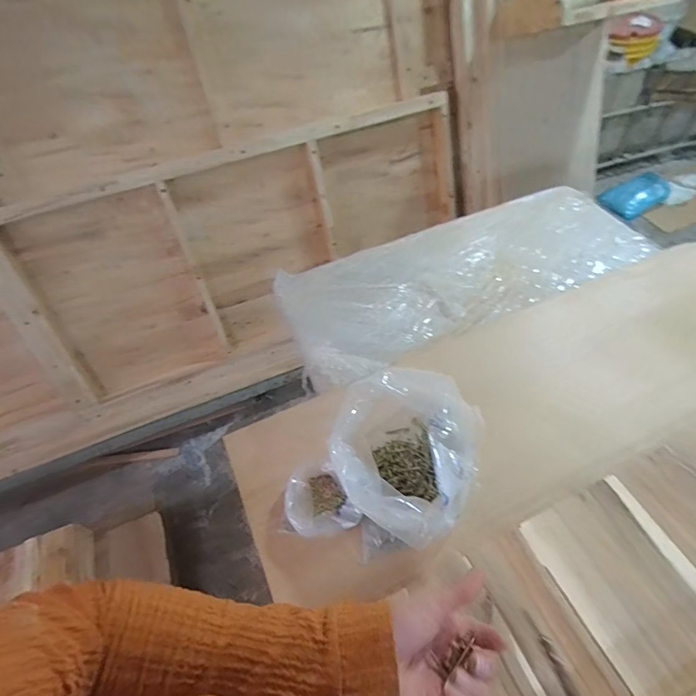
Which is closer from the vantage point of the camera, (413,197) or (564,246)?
(564,246)

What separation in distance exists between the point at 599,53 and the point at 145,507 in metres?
1.883

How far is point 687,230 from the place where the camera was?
2.072m

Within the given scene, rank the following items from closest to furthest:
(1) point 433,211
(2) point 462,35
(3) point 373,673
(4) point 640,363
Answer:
(3) point 373,673 → (4) point 640,363 → (2) point 462,35 → (1) point 433,211

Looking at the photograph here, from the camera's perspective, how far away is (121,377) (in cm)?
134.1

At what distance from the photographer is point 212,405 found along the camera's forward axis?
1437 millimetres

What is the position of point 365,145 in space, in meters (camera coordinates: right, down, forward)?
(0.054, -0.617, 1.333)

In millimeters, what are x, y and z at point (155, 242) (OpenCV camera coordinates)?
(-552, -302, 1253)

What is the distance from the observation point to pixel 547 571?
20.38 inches

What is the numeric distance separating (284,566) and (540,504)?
13.56 inches

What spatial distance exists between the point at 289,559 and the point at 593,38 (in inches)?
63.02

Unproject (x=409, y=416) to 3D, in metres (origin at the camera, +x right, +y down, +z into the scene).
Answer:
(0.095, 0.106, 0.677)

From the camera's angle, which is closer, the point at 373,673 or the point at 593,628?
the point at 373,673

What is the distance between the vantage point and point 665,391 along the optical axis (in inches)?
26.03

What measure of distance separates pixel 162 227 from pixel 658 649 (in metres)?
1.341

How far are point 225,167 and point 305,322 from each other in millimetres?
641

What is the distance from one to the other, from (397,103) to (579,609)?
51.83 inches

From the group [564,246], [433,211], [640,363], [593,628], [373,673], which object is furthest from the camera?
[433,211]

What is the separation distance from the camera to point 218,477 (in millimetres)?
1412

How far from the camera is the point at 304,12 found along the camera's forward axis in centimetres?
115.1

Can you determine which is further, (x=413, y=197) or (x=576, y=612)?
(x=413, y=197)

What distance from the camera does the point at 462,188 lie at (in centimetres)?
148.0

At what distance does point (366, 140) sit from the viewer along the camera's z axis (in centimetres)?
132.6
